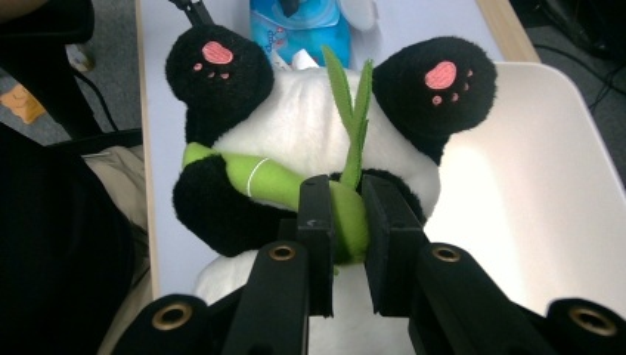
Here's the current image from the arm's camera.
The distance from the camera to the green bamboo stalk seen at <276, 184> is 0.133m.
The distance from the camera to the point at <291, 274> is 0.063m.
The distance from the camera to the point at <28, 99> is 1.086m.
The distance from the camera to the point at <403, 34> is 0.474m.
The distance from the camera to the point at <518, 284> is 0.350m.
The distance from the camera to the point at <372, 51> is 0.459m.
